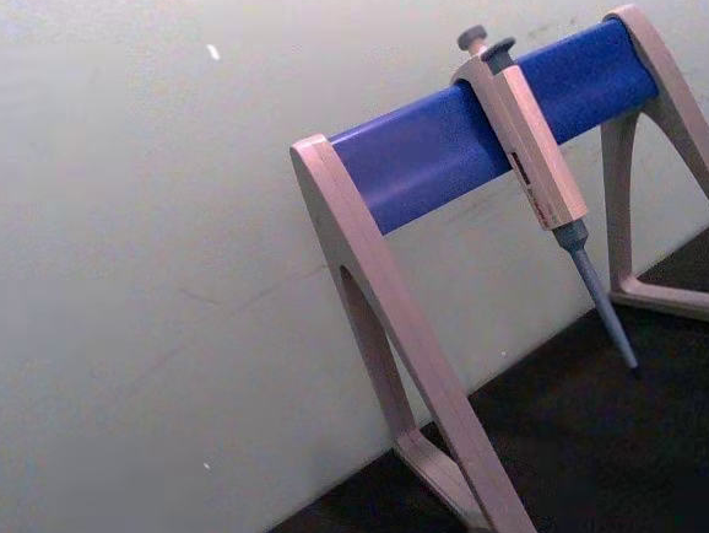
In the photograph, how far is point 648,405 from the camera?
1.043ft

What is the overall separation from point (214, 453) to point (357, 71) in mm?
334

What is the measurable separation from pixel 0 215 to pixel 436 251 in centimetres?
33.4

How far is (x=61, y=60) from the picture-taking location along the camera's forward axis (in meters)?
0.347

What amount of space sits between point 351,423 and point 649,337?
25.5 centimetres

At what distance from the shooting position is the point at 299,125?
390 mm

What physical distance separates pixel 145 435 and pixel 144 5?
1.073 ft

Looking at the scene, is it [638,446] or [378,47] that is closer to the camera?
[638,446]

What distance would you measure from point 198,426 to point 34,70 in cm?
29.1

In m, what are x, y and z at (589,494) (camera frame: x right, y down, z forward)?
(0.138, 0.133, 0.282)

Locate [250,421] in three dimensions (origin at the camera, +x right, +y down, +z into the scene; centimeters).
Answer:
(-8.5, 12.7, 40.2)

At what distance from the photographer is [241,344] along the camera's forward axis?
0.391m

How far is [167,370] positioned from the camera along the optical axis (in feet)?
1.237

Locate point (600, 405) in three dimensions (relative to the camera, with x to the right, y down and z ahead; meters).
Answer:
(0.173, 0.098, 0.337)

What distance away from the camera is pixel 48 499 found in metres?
0.364

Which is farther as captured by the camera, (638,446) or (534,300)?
(534,300)

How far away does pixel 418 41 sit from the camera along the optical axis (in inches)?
16.12

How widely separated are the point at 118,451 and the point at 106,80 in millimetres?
279

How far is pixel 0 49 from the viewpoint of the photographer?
337 mm

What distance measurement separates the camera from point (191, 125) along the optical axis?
0.369 meters
